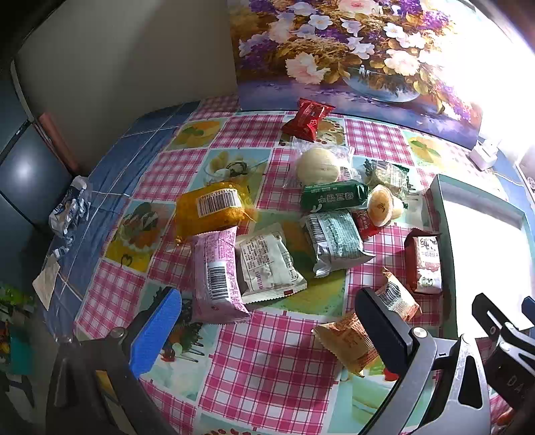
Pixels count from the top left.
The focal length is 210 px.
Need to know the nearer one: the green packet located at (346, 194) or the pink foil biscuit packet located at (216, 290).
the pink foil biscuit packet
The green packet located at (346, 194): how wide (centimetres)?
roughly 3.0 cm
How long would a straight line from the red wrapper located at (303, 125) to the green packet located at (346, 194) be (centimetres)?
roughly 16.9 cm
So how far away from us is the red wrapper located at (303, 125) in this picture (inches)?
roughly 12.1 in
